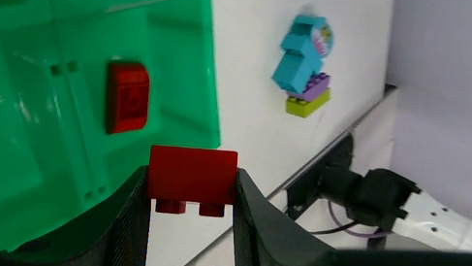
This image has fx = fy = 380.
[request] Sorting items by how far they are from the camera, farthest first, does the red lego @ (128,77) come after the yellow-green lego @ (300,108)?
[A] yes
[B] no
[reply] [A] yes
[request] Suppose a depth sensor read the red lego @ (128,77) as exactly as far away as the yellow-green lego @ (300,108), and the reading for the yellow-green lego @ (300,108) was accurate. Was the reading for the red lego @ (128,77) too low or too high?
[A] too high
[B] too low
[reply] [A] too high
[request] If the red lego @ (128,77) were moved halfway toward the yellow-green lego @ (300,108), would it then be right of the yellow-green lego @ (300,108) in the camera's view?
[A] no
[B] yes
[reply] [A] no
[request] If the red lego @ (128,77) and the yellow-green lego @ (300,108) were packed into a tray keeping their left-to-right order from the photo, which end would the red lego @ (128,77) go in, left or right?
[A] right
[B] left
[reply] [B] left
